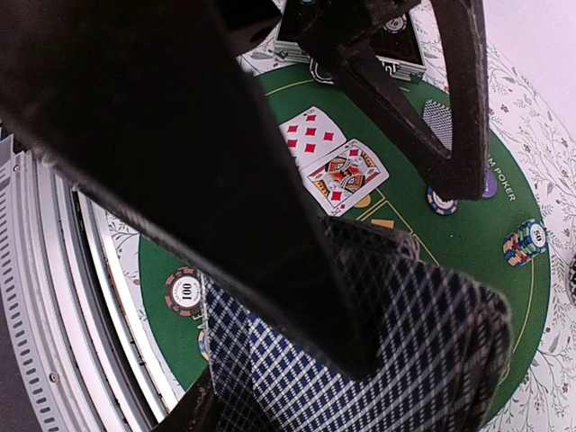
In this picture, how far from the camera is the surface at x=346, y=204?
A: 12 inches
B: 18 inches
A: 12 inches

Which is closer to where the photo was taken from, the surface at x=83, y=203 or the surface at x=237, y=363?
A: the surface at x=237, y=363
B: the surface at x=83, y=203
A: the surface at x=237, y=363

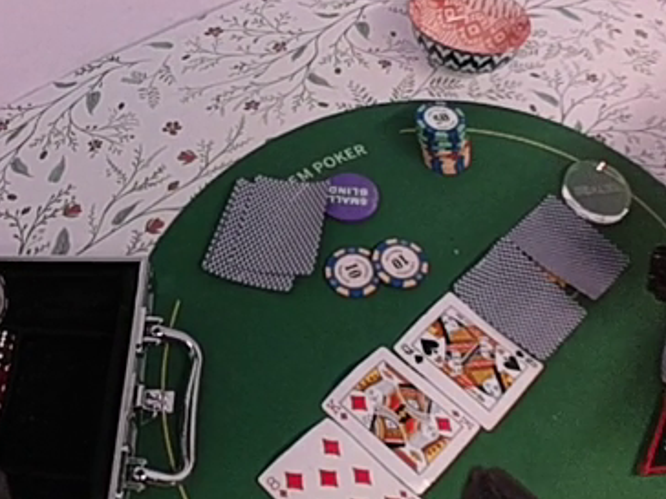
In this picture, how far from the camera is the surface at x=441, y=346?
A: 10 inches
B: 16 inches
B: 16 inches

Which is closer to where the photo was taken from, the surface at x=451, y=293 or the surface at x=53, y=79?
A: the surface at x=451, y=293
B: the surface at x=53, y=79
A: the surface at x=451, y=293

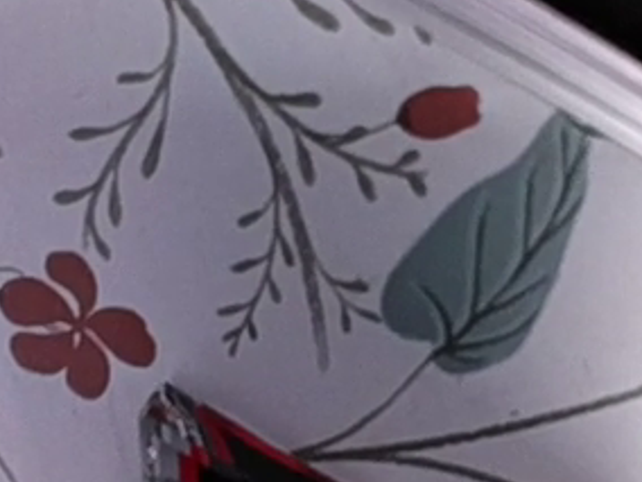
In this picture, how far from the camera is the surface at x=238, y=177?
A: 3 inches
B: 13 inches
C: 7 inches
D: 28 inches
A: 3 inches

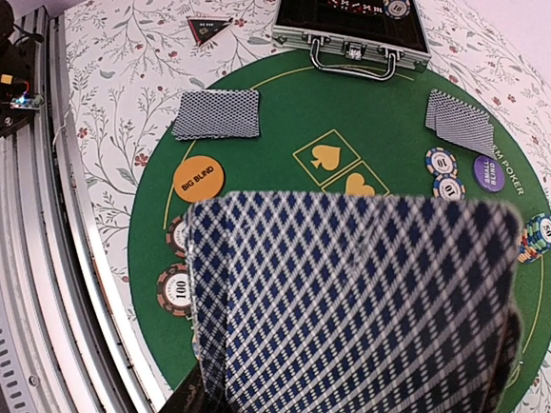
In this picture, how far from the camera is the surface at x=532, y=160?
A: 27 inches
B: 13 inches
B: 13 inches

